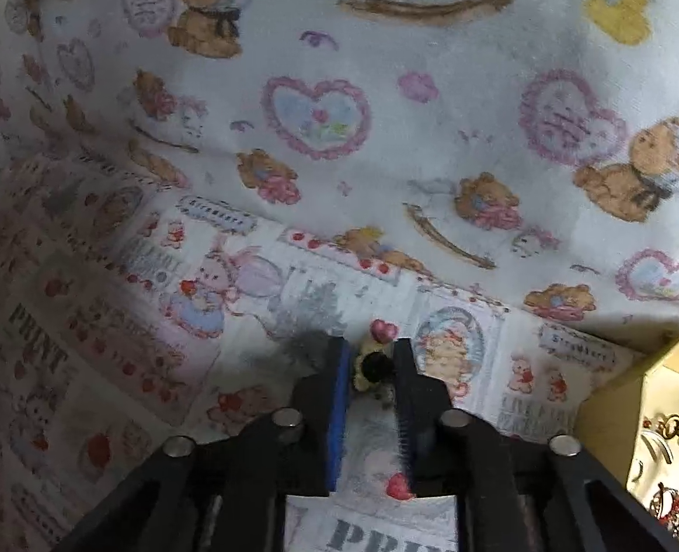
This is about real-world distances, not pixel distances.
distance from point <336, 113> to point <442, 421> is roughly 8.9 centimetres
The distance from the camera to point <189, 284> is 14.0 centimetres.
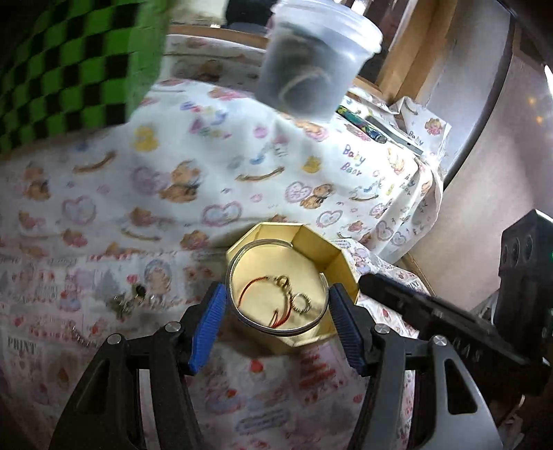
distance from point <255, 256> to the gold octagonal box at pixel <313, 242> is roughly 6.4 centimetres
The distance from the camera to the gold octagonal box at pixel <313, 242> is 23.0 centimetres.
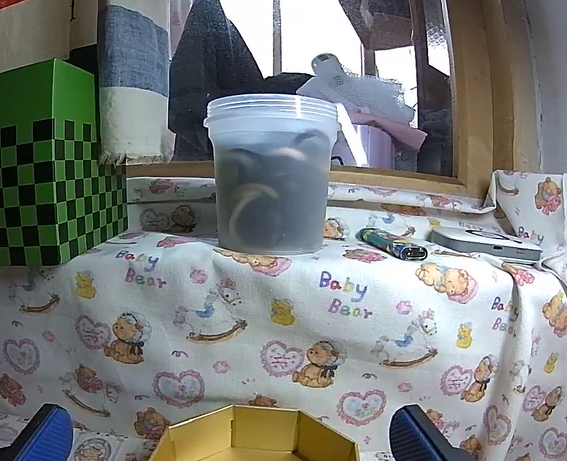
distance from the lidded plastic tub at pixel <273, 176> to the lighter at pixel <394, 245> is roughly 10.0 centimetres
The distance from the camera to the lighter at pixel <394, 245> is 26.9 centimetres.
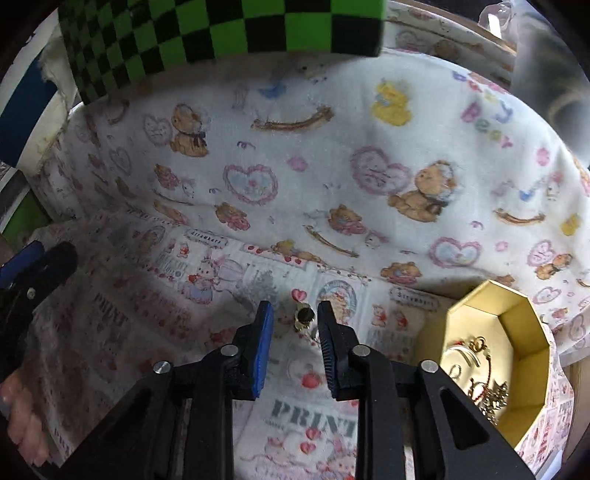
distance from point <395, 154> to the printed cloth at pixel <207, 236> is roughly 15.6 centimetres
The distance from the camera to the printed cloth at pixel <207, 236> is 18.2 centimetres.
